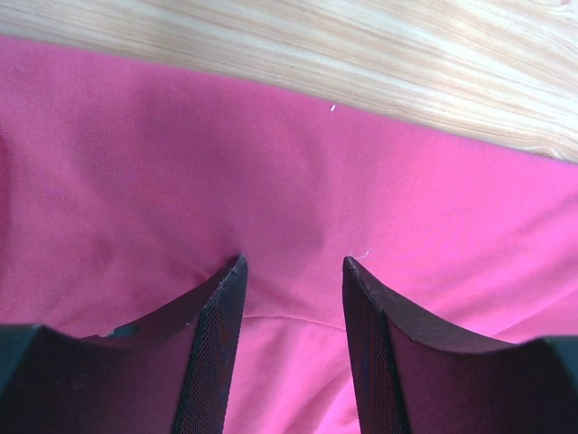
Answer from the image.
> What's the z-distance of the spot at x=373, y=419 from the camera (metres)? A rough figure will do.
0.09
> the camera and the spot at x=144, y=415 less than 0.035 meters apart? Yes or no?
No
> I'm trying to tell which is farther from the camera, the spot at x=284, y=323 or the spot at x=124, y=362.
spot at x=284, y=323
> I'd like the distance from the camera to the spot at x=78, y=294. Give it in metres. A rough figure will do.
0.13
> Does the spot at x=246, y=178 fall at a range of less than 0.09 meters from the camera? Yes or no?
No
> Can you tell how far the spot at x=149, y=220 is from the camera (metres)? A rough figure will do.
0.13
